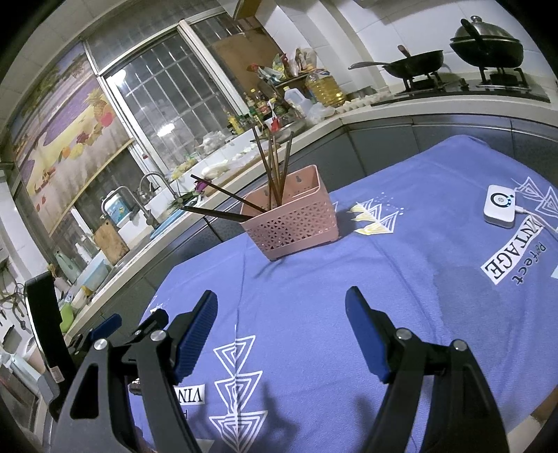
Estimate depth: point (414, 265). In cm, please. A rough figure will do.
The camera is 25 centimeters from point (414, 265).
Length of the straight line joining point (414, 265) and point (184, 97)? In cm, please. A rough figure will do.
I get 166 centimeters.
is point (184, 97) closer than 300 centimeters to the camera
yes
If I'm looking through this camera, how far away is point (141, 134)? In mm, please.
1071 millimeters, roughly.
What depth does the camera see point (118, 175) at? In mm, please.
Approximately 1063 millimeters.
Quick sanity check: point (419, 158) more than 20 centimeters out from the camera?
yes
